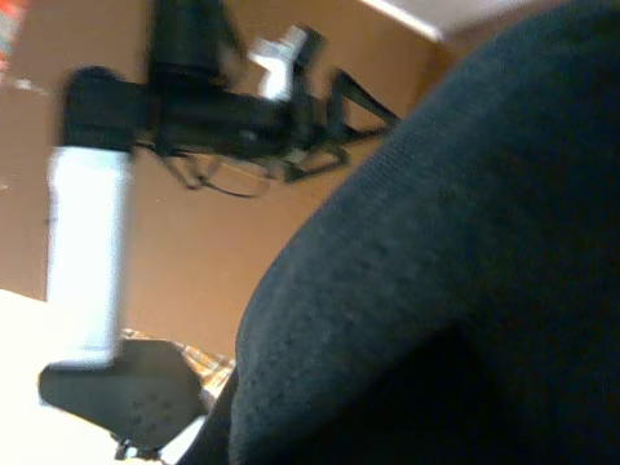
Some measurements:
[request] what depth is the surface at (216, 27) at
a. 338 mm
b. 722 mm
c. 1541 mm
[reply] a
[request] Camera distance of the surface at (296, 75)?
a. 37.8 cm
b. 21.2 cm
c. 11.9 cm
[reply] a
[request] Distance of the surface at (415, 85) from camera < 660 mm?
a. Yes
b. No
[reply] b
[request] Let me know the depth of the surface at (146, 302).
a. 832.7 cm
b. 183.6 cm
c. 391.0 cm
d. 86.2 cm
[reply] d
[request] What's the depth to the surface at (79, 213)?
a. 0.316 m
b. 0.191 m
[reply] a
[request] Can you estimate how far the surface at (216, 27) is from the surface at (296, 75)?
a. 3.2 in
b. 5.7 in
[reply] a
